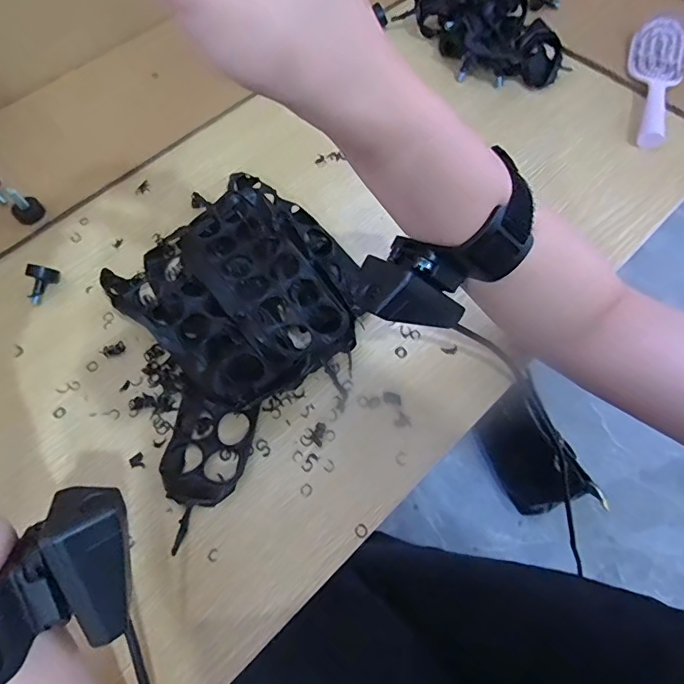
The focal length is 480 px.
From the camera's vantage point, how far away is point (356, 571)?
0.491 m

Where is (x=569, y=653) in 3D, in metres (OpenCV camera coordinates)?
(0.203, 0.277, 0.433)

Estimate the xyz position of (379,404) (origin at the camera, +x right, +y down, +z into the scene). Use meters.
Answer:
(0.029, 0.047, 0.367)

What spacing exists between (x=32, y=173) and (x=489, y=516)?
98.9 centimetres

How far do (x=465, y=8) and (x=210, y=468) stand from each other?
0.538 metres

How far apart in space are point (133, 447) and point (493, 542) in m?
0.873

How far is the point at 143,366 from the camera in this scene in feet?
1.269

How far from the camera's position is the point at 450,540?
100.4 centimetres

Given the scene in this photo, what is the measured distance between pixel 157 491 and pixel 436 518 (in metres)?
0.801

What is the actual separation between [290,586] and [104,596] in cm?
13.4

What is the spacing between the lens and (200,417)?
0.364 meters

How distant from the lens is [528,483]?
3.356 ft

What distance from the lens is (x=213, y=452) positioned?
1.167 feet

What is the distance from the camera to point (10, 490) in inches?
13.33

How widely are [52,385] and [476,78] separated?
0.514 m

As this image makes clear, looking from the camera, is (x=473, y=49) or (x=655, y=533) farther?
(x=655, y=533)

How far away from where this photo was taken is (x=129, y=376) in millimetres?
383

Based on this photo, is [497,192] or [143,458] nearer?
[497,192]

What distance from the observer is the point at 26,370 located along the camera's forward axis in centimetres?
38.7

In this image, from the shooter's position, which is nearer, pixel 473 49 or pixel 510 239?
pixel 510 239

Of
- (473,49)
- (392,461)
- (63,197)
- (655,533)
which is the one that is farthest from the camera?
(655,533)

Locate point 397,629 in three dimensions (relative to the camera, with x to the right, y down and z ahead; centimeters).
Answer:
(5.0, 26.2, 44.2)

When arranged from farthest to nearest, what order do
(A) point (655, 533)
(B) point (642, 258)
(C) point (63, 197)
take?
(B) point (642, 258), (A) point (655, 533), (C) point (63, 197)
